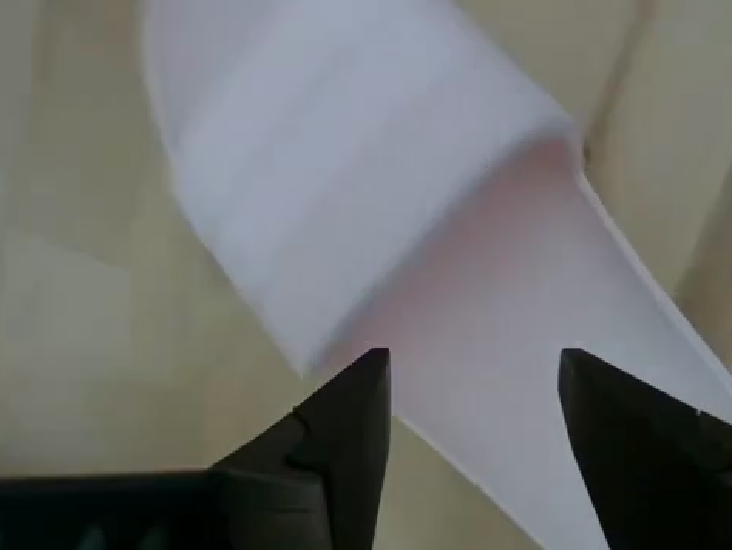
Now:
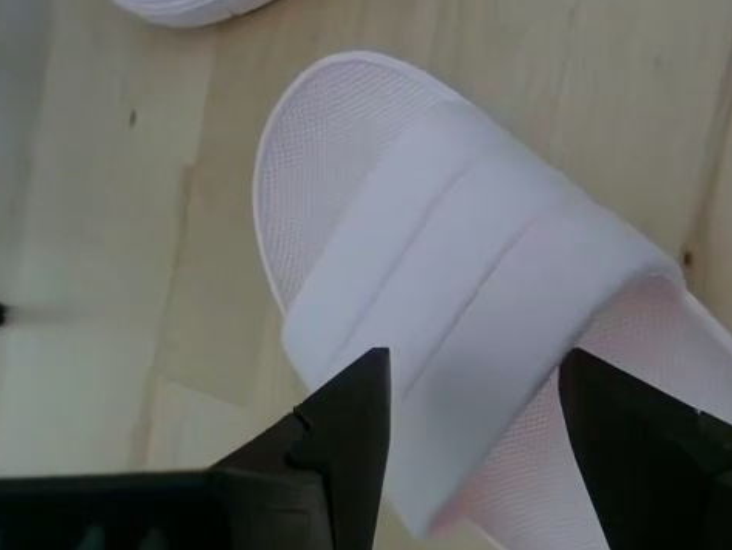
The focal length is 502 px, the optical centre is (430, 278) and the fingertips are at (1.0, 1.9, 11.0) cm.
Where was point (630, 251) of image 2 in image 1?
[531, 104]
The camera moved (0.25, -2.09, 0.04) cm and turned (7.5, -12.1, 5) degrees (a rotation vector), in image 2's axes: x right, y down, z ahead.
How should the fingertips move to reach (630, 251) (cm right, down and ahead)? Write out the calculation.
Same point in image 1: (531, 104)
Lens distortion: small
With the camera's turn undone = (531, 104) rotated by (-7.5, 12.1, -5) degrees = (628, 153)
Parallax in y = 153 - 251 = -98 px
Pixels from centre = 153 - 278 = -125 px
Depth = (focal length * move down - pixels from centre * move ahead) / parallax = (502 * (-2.09) - (-125) * 0.04) / (-98) = (-1049.18 - (-5)) / (-98) = -1044.18 / (-98) = 10.7 cm
Right of the camera = (x - centre x) * depth / focal length = (630 - 430) * 10.7 / 502 = 4.3 cm
Down from the camera = (y - centre y) * depth / focal length = (251 - 278) * 10.7 / 502 = -0.6 cm
From the fingertips = (right, down, depth) - fingertips = (4.3, -0.6, 10.7) - (1.0, 1.9, 11.0) = (3.3, -2.5, -0.3) cm
Would closing now pinch that exact spot? no
